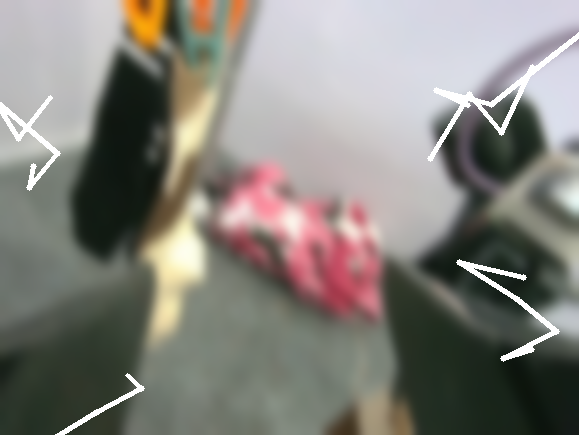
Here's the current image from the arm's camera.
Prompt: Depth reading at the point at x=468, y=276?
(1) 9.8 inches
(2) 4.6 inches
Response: 1

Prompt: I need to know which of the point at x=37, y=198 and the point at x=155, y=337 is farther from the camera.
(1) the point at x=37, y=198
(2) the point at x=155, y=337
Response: 1

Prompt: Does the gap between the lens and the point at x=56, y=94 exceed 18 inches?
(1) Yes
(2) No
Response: 1

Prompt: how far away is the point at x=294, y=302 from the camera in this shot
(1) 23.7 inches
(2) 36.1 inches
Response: 1

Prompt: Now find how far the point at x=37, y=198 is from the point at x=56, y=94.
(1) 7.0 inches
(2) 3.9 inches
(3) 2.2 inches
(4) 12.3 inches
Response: 1

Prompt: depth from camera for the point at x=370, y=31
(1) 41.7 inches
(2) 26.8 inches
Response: 2

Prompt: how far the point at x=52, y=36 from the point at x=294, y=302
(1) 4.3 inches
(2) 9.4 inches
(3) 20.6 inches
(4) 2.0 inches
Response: 3

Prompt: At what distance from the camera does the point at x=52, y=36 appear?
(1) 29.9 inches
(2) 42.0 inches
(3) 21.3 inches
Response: 3

